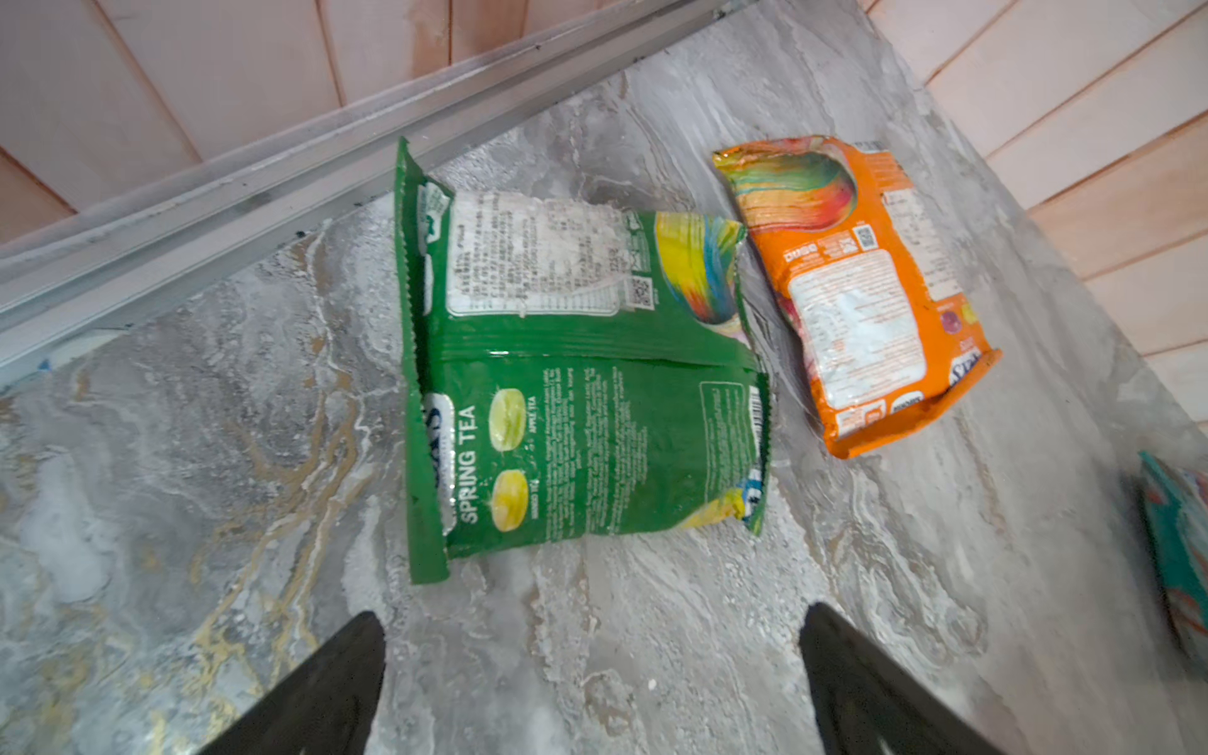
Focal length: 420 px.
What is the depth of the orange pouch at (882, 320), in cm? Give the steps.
Physical size ≈ 15.2 cm
Edges: (809, 136), (924, 426)
Size in pixels = sqrt((924 - 809)^2 + (426 - 136)^2) = 312 px
Distance from the camera = focal length * physical size / size in pixels = 420 * 15.2 / 312 = 20.5 cm
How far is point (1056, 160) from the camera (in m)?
0.300
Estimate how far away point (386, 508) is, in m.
0.146
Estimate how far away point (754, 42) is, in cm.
27.3
